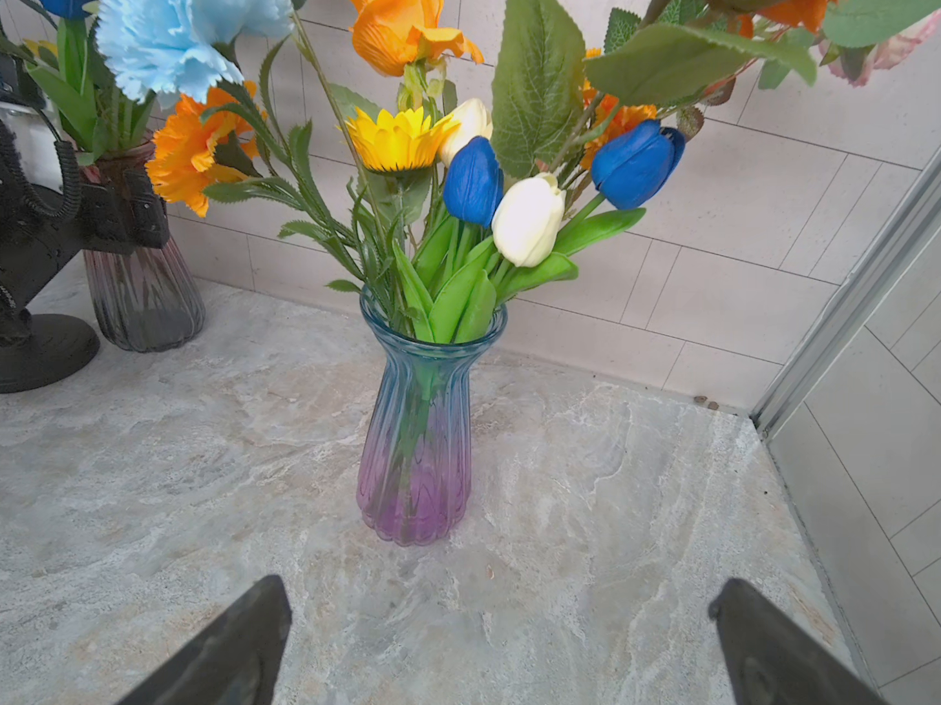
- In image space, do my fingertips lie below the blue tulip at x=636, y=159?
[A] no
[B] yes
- B
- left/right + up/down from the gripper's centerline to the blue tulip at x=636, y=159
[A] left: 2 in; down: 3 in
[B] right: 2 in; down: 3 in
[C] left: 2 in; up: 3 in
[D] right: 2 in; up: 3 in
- D
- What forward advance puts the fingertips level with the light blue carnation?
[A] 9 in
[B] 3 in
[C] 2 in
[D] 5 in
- D
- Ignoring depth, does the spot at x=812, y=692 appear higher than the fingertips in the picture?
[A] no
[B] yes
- A
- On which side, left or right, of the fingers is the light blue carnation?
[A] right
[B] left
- B
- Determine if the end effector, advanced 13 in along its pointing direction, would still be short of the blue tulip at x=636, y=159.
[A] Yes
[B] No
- B
